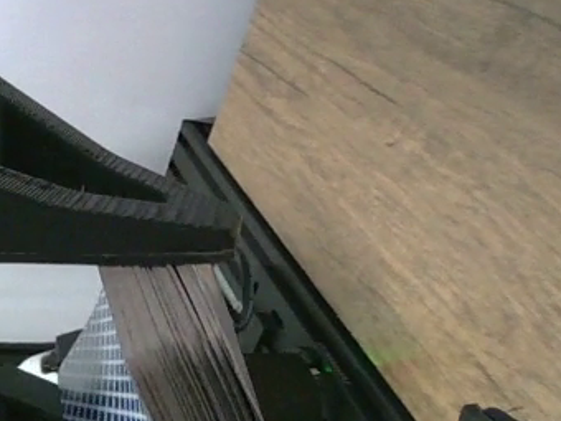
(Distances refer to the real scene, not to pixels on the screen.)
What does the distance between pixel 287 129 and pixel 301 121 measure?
1.6 centimetres

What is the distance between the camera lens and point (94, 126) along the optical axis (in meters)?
0.556

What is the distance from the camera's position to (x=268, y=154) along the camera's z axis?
46.6 cm

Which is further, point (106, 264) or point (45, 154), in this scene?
point (45, 154)

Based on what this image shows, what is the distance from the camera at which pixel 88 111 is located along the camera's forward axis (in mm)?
545

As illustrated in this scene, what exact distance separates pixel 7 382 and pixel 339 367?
0.230 meters

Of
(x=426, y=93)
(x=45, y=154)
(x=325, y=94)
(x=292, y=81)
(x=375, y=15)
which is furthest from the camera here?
(x=292, y=81)

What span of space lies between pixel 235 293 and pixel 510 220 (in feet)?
0.722

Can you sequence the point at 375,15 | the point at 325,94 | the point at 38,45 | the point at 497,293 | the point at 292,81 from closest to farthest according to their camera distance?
the point at 497,293, the point at 375,15, the point at 325,94, the point at 292,81, the point at 38,45

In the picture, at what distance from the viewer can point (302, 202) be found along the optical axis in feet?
1.385

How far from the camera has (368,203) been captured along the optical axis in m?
0.369

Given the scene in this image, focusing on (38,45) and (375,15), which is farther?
(38,45)

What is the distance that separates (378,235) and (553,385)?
121mm

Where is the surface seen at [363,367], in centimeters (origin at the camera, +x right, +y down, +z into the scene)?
(4.4, 8.6, 36.0)

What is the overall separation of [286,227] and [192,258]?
0.322m

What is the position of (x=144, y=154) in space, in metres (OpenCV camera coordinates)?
(-0.128, -0.053, 0.594)

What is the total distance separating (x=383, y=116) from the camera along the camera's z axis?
36.5 centimetres

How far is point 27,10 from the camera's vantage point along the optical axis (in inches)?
18.78

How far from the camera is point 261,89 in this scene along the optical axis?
1.576 feet

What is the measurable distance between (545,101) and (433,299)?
0.104m

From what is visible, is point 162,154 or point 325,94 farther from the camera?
point 162,154

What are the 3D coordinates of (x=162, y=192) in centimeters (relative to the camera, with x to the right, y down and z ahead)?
(-2.3, -0.4, 12.5)

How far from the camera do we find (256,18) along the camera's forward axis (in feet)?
1.625
